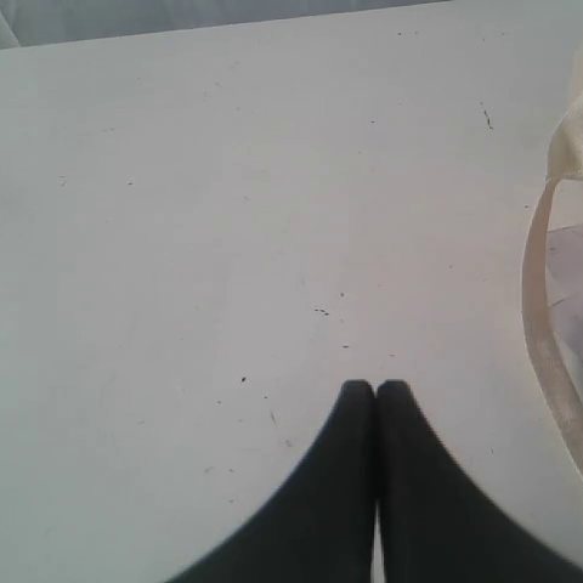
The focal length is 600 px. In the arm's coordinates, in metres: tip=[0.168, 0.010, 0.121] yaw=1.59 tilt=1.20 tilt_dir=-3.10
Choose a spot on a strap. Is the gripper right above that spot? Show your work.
Strap: pixel (549, 366)
Spot straight below the gripper: below the image
Offset right in the image ≈ 0.074 m
Offset up in the image ≈ 0.100 m
Image right, in the arm's axes = (cos(yaw), sin(yaw)) = (cos(1.59), sin(1.59)) = (-0.019, 1.000)
Image up, in the arm's axes = (-sin(yaw), cos(yaw)) = (-1.000, -0.019)
Move = offset right × image right + offset up × image up = 0.074 × (-0.019, 1.000) + 0.100 × (-1.000, -0.019) = (-0.101, 0.072) m
Goal = tip + move = (0.168, 0.010) + (-0.101, 0.072) = (0.067, 0.082) m
Distance to move = √((-0.101)² + 0.072²) = 0.124 m
Lined up (within 0.02 m)? 0.124 ≥ 0.02, so no
